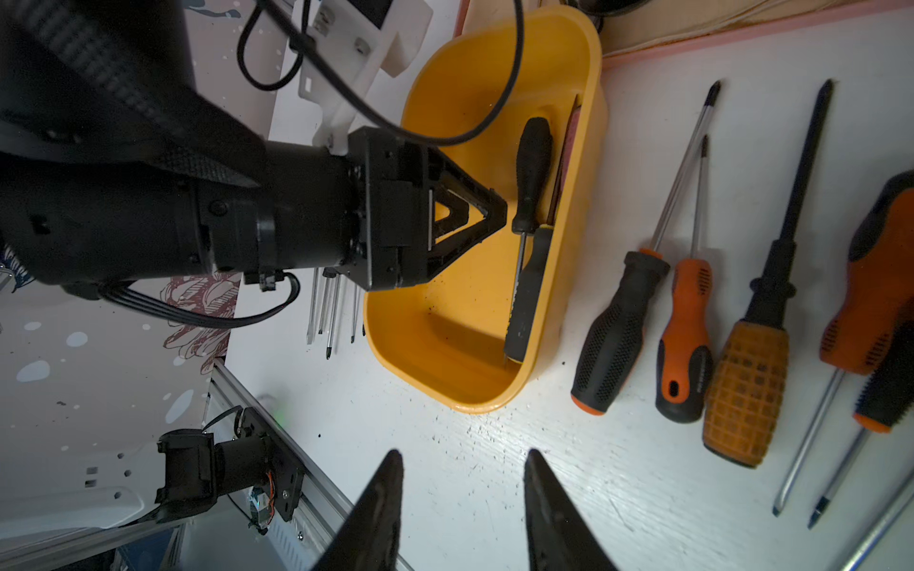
Please say if the orange-and-black screwdriver at column 683, row 351 is on the left or right of the tool. Tell me briefly. Right for the orange-and-black screwdriver at column 683, row 351.
How far past the fingertips, in the pointing direction, is the orange-and-black screwdriver at column 683, row 351, in centimeters? Tell me briefly. 7.6 centimeters forward.
